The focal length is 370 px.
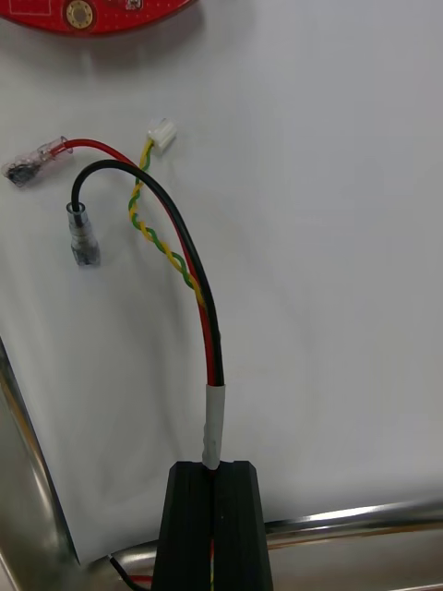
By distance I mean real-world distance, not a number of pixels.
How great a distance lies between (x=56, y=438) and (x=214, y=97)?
0.136m

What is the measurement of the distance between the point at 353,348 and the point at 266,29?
10.8 centimetres

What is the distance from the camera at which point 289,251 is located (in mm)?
123

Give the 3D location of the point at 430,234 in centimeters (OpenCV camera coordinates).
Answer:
(7.4, -2.1, 12.3)

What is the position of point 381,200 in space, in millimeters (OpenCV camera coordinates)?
(55, -31, 119)

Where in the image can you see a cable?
[210,301]

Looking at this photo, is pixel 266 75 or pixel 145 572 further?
pixel 145 572

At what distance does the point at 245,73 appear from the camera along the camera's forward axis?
0.342ft

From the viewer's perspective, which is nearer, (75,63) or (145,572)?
(75,63)

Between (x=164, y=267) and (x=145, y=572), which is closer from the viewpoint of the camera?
(x=164, y=267)

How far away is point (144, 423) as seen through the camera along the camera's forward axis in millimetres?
144

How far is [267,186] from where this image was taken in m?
0.115

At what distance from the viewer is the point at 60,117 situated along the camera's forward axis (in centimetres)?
10.6

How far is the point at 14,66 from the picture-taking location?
0.332 ft

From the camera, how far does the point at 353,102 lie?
0.355 feet

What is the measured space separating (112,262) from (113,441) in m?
0.074

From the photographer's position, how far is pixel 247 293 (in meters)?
0.127

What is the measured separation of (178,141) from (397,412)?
0.133 metres
